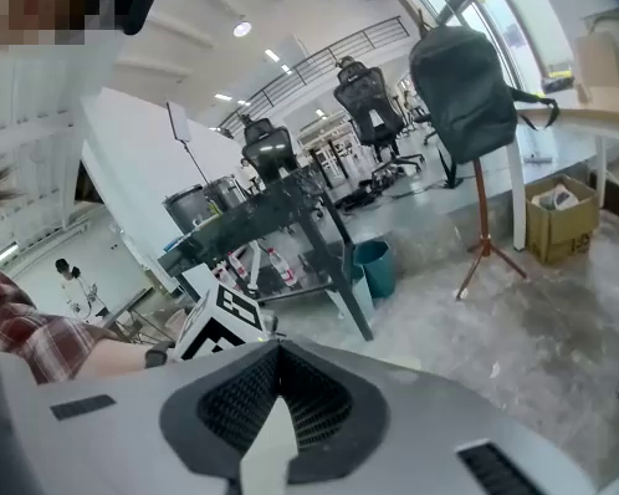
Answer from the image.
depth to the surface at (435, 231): 105 centimetres
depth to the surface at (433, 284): 103 centimetres
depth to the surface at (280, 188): 59 centimetres
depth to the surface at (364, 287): 96 centimetres
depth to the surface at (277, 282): 111 centimetres
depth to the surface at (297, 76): 489 centimetres
